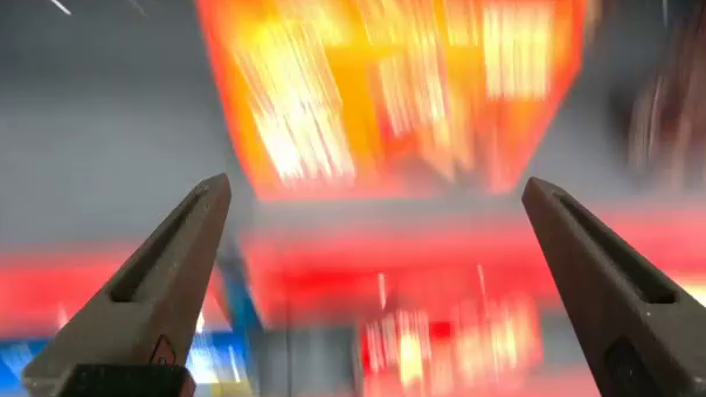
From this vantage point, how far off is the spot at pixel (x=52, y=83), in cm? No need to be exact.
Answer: In this image, the depth of the spot at pixel (x=52, y=83) is roughly 28cm.
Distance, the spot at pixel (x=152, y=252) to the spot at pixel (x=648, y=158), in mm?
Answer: A string stretched from the spot at pixel (x=152, y=252) to the spot at pixel (x=648, y=158) would measure 301mm.
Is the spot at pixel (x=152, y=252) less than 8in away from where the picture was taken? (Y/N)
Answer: Y.
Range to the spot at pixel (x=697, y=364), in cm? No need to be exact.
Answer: The spot at pixel (x=697, y=364) lies at roughly 6cm from the camera.
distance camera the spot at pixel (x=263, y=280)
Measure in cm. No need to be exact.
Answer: From where the picture was taken, the spot at pixel (x=263, y=280) is about 22cm away.
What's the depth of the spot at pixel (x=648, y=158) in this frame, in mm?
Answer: Along the camera's viewing axis, the spot at pixel (x=648, y=158) is 257mm out.
